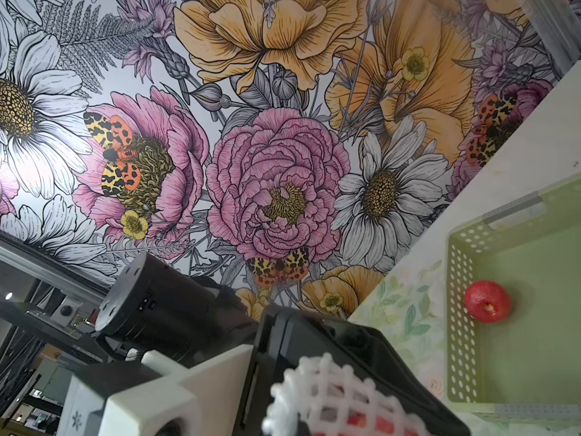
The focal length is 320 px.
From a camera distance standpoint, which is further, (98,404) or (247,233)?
(247,233)

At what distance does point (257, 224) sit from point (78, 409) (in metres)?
0.630

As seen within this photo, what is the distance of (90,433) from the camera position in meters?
0.108

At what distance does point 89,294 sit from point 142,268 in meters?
0.629

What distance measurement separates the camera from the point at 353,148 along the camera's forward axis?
72.0 cm

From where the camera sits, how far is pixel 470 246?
569mm

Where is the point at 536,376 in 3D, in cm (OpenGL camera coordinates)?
(32.6, -19.6, -40.8)

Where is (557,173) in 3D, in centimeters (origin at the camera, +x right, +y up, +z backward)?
(46.0, 6.9, -56.4)

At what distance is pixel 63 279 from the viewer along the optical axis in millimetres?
687

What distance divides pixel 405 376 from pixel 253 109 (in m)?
0.601

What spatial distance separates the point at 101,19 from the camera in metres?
0.594

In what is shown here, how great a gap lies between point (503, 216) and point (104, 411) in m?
0.575

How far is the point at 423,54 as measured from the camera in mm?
682

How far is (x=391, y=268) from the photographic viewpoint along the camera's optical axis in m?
0.825

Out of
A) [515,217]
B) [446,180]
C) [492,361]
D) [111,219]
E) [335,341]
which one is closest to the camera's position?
[335,341]

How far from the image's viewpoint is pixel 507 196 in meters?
0.620

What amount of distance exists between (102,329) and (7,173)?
65.8cm

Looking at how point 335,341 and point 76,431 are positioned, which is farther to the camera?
point 335,341

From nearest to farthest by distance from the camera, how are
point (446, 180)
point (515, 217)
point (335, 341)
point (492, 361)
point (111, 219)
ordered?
point (335, 341), point (492, 361), point (515, 217), point (111, 219), point (446, 180)

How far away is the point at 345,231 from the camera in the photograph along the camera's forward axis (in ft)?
2.541

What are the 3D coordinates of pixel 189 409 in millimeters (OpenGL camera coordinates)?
(-40, -71, -120)

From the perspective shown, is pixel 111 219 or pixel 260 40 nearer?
pixel 260 40

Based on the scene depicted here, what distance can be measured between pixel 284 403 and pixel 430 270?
650 millimetres
